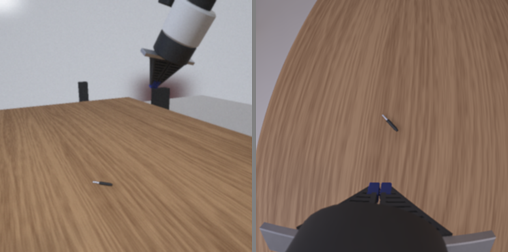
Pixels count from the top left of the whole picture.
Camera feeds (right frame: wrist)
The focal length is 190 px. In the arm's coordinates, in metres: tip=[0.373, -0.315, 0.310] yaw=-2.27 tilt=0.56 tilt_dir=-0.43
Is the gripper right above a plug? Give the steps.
Plug: pixel (390, 124)
Where the gripper would land: (410, 189)
Error right in the picture ~ -0.040 m
Error up in the picture ~ 0.138 m
Picture right, in the arm's axes = (cos(yaw), sin(yaw)) = (cos(-2.27), sin(-2.27)) = (-0.644, -0.765)
Picture up, in the arm's axes = (-sin(yaw), cos(yaw)) = (0.765, -0.644)
Move = error right * picture right + error up * picture up = -0.040 * (-0.644, -0.765) + 0.138 * (0.765, -0.644) = (0.131, -0.058) m
New position = tip + move = (0.373, -0.315) + (0.131, -0.058) = (0.504, -0.373) m
Distance to move = sqrt(0.131**2 + (-0.058)**2) = 0.143 m
Lined up (within 0.02 m)? 0.143 >= 0.02, so no
